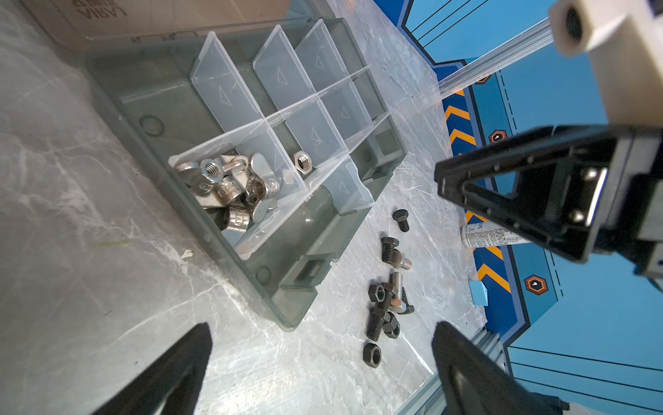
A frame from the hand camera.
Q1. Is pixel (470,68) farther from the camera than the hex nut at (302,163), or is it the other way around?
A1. pixel (470,68)

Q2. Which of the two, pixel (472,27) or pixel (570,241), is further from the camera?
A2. pixel (472,27)

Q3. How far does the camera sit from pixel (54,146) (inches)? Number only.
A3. 5.4

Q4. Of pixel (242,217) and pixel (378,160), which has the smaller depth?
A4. pixel (242,217)

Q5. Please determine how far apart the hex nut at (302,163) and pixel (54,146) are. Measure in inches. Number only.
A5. 7.3

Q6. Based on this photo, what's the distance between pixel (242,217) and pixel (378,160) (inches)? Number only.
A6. 10.2

